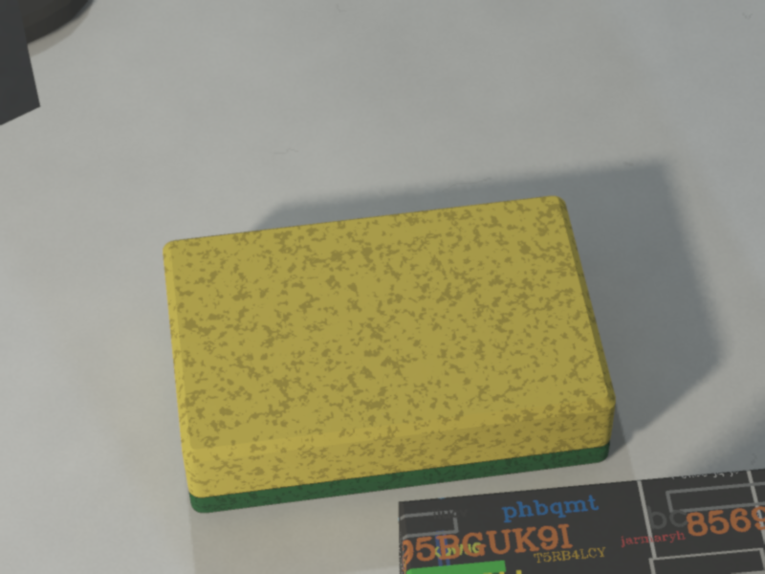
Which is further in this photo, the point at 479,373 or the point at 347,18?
the point at 347,18

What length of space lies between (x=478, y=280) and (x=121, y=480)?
0.306ft

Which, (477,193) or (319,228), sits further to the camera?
(477,193)

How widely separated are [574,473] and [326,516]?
5.7 centimetres

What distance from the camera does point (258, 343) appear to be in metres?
0.455

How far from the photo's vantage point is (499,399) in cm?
44.5

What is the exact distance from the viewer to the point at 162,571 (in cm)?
44.8

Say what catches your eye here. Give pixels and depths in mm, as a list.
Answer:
- sponge (384, 354): 453 mm

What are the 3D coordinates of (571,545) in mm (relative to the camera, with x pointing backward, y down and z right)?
(-357, 45, 33)

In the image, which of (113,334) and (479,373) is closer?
(479,373)

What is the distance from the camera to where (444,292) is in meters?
0.464

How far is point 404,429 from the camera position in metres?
0.442

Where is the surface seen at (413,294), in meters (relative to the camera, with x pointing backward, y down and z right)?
(-0.463, 0.002, 0.007)

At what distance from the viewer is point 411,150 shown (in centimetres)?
52.2

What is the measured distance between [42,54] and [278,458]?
0.521ft

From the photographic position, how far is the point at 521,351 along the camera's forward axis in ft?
1.487

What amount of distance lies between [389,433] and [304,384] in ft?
0.074

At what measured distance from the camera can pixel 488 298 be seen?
0.462m
